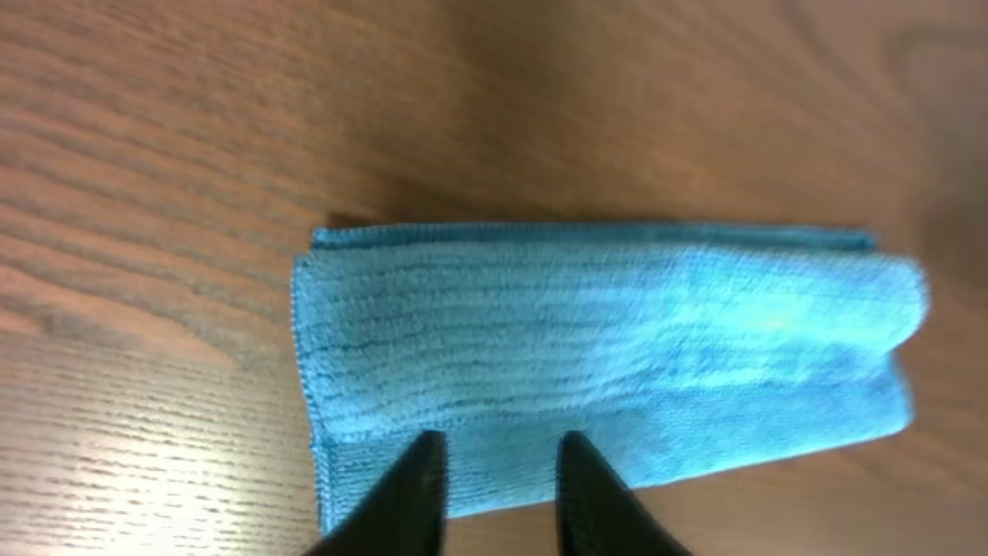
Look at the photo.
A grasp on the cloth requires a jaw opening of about 11.7 cm.
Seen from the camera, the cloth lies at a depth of 23.4 cm.
